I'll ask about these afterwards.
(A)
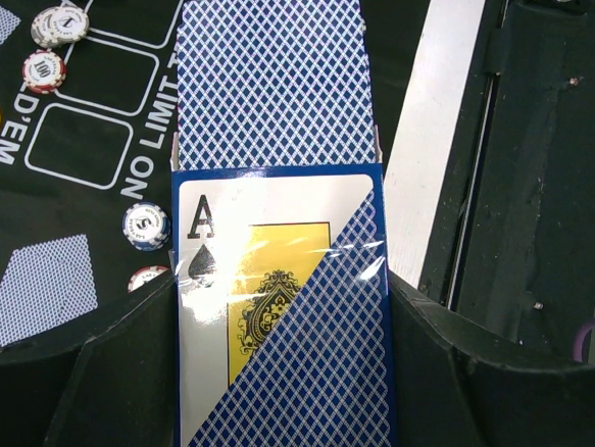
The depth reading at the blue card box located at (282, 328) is 12 cm.
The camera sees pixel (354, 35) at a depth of 14 cm.
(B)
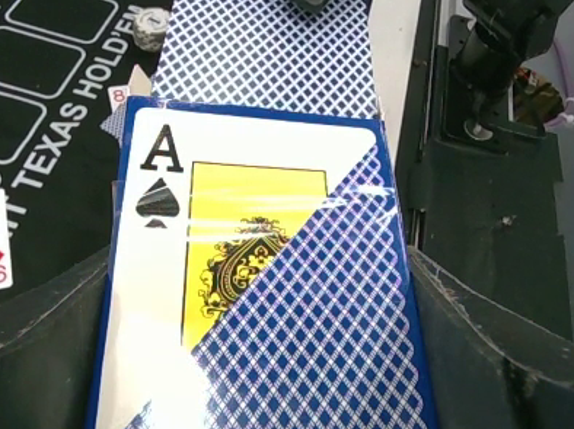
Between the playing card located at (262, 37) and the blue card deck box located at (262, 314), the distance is 10 cm.
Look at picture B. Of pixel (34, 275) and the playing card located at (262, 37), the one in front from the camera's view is the playing card located at (262, 37).
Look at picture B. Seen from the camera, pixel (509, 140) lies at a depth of 58 cm.
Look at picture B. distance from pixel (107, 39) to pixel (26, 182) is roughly 18 cm
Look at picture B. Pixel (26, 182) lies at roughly 46 cm from the camera.
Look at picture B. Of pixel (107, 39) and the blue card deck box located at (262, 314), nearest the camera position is the blue card deck box located at (262, 314).
